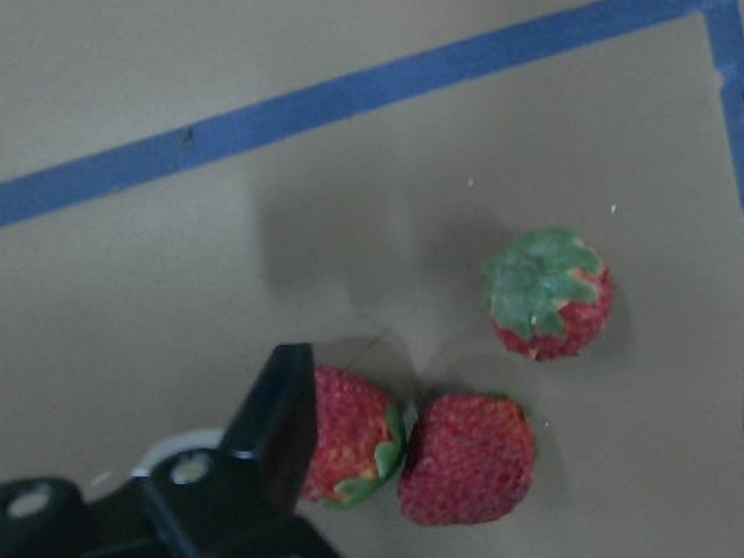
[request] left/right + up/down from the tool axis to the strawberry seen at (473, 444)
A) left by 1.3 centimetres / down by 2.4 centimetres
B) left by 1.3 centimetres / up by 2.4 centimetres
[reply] A
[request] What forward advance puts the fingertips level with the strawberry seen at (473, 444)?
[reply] 0.8 centimetres
